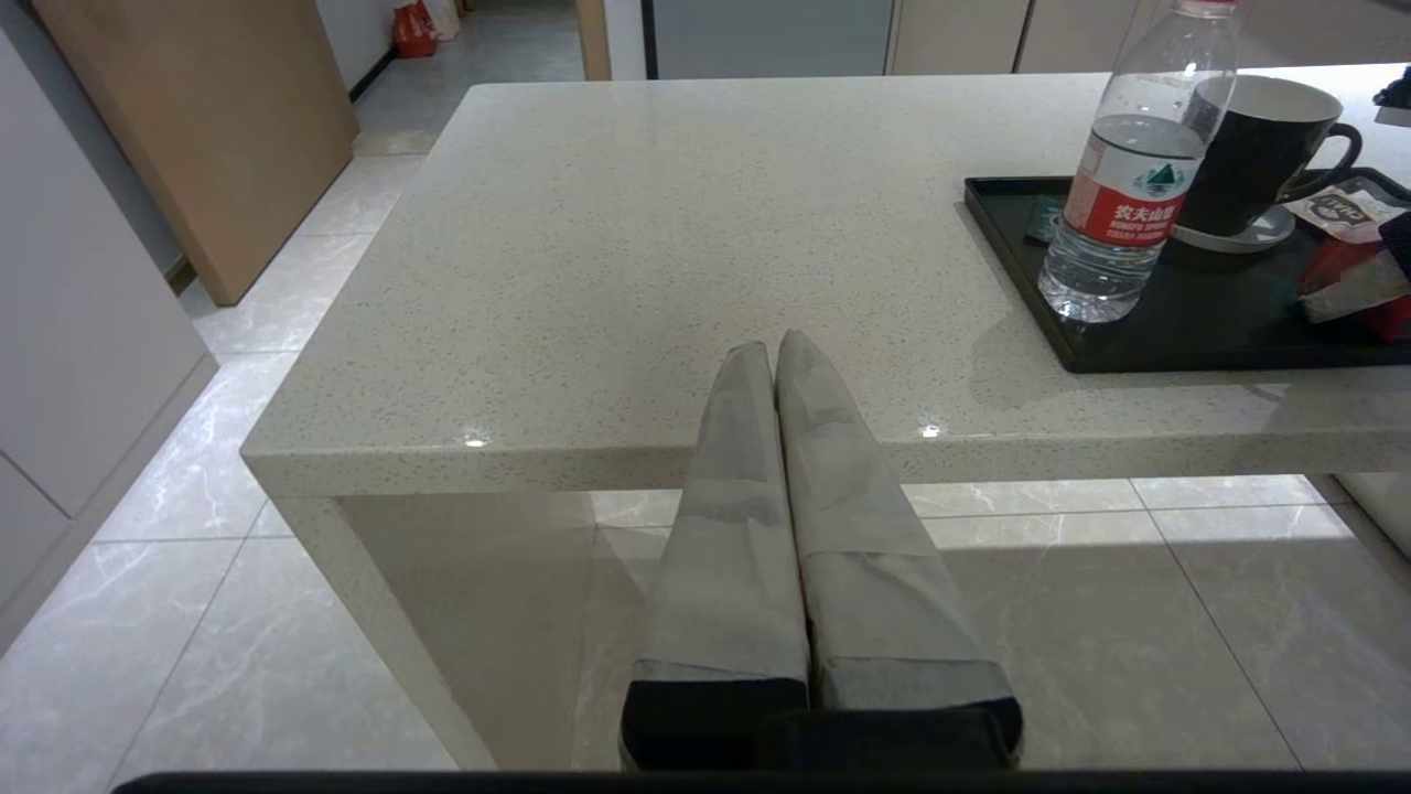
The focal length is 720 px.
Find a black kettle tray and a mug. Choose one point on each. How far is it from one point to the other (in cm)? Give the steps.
Black kettle tray: pixel (1217, 315), depth ≈ 49.4 cm
Mug: pixel (1281, 117), depth ≈ 49.3 cm
Gap in the image plane ≈ 14.5 cm
Depth gap = 49.4 - 49.3 = 0.1 cm
Straight-line distance = √(gap in the image plane² + depth gap²) = √(14.5² + 0.1²) = 14.5 cm
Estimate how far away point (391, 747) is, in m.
1.135
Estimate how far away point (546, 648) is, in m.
0.971
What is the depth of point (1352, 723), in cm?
113.6
